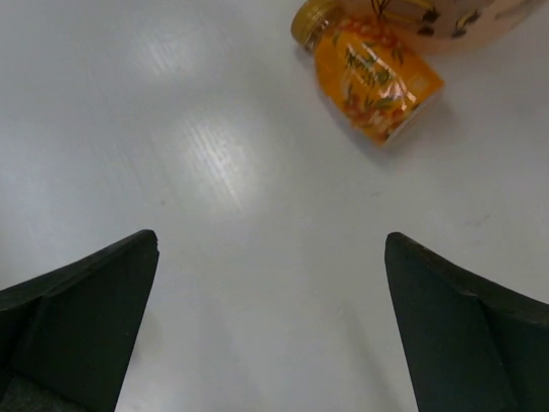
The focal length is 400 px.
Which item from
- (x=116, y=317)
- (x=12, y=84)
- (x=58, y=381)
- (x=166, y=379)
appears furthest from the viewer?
(x=12, y=84)

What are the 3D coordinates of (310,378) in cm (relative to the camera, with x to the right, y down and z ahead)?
(2.5, 12.1, 28.2)

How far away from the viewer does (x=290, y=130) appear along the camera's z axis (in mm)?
309

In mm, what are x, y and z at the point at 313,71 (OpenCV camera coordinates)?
(32, -110, 318)

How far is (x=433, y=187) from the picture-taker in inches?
12.07

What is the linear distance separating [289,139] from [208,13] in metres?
0.127

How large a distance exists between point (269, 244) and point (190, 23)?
0.628 ft

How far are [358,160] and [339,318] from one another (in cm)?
12.0

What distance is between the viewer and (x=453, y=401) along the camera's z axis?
0.294 feet

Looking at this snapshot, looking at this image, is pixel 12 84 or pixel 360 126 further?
pixel 12 84

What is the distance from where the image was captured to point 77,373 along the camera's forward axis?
9.7 centimetres

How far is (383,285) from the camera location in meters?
0.294

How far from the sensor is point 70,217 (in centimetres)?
29.3

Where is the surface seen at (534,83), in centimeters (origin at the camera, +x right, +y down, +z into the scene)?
(22.1, -10.4, 32.4)

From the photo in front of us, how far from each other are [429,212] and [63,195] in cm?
27.7

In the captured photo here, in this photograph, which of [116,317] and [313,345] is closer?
[116,317]

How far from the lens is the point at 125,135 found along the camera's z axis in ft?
0.995

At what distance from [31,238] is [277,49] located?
0.235 m

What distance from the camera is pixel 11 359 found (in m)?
0.074

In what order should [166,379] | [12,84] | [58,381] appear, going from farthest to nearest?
[12,84], [166,379], [58,381]

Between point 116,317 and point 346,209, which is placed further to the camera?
point 346,209

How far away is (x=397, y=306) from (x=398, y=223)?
17.7cm

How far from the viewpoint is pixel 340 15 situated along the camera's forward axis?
28.0 cm
